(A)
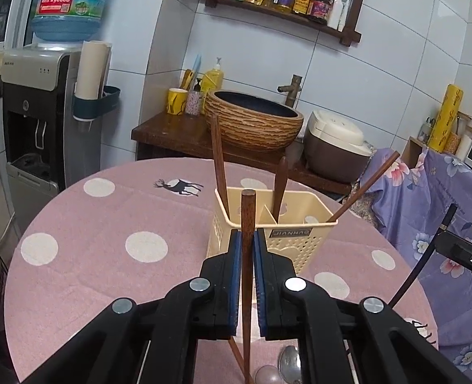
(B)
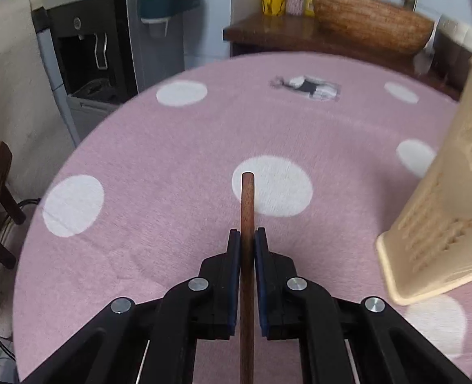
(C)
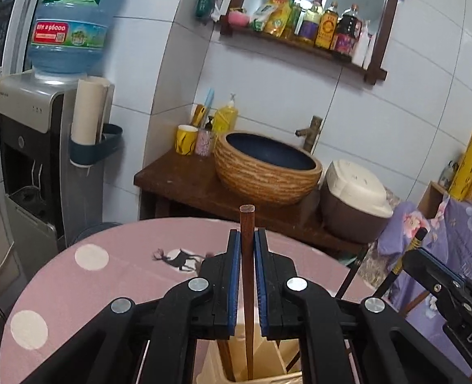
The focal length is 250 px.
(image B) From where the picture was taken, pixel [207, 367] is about 124 millimeters away.
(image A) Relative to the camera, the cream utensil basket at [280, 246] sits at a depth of 276 millimeters.
